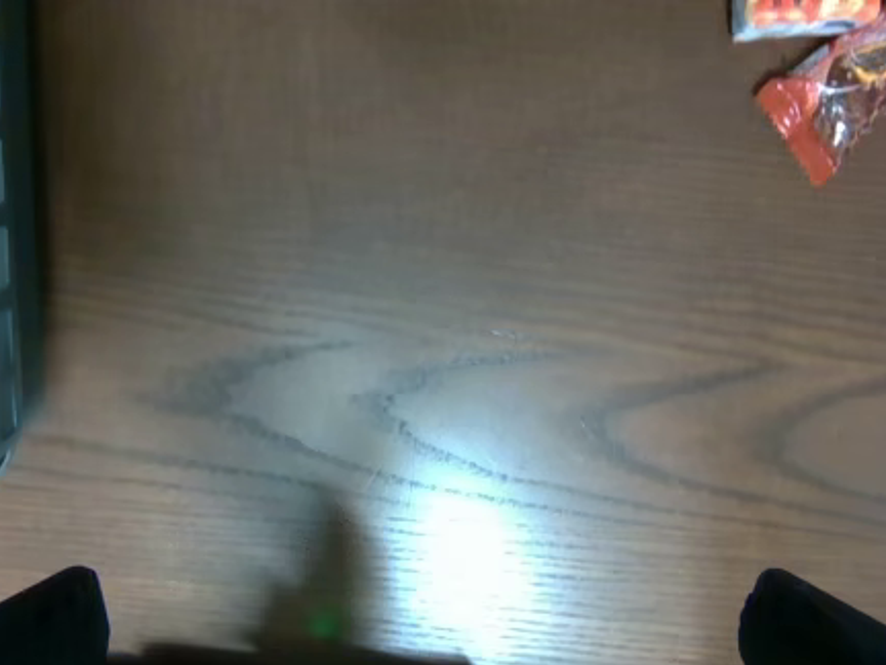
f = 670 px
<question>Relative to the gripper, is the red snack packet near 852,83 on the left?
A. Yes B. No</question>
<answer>B.</answer>
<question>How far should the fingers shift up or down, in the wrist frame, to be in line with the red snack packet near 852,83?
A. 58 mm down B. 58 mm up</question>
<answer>B.</answer>
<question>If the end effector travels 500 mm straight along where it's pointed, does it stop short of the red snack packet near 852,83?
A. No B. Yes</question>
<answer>A.</answer>
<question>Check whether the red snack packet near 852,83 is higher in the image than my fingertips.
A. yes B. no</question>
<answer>A.</answer>
